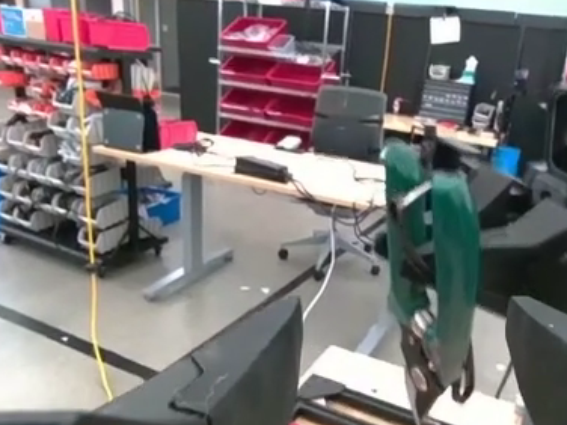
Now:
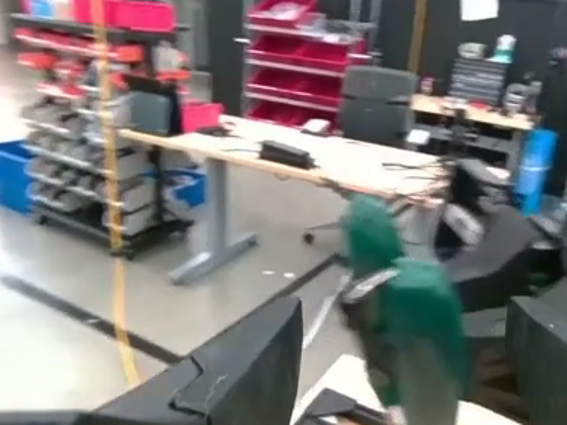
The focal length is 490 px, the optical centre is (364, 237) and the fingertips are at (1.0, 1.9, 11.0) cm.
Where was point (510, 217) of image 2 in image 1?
[488, 171]
